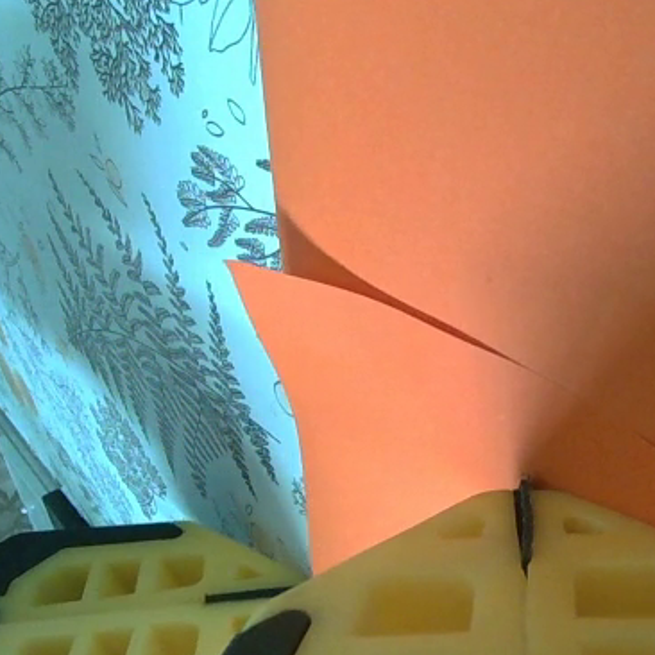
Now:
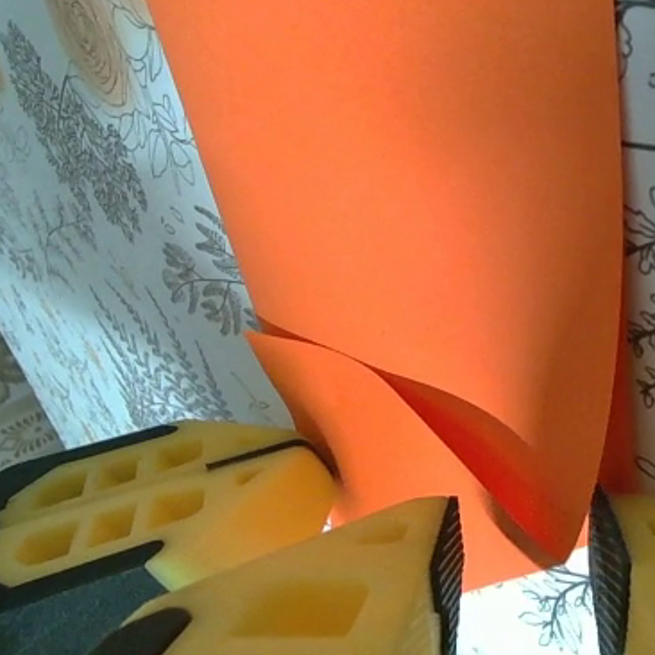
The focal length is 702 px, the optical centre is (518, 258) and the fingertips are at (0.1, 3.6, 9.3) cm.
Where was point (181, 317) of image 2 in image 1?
[193, 247]
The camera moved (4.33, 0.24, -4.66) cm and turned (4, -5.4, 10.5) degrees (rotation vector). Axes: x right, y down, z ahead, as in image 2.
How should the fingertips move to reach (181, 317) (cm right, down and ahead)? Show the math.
Match in image 1: (193, 247)
Lens distortion: small
Corrected for the turn = (193, 247) rotated by (-4, 5.4, -10.5) degrees = (276, 347)
Disparity in x = 276 - 181 = 95 px
Pixels from centre = 276 - 518 = -242 px
Depth = (focal length * move right - pixels from centre * move ahead) / disparity = (702 * 4.33 - (-242) * (-4.66)) / 95 = (3039.66 - 1127.72) / 95 = 1911.94 / 95 = 20.1 cm
Right of the camera ~ -9.8 cm
Down from the camera ~ 1.7 cm
Offset = (right, down, depth) - fingertips = (-9.8, 1.7, 20.1) - (0.1, 3.6, 9.3) = (-9.9, -1.9, 10.8) cm
Between the fingers? no
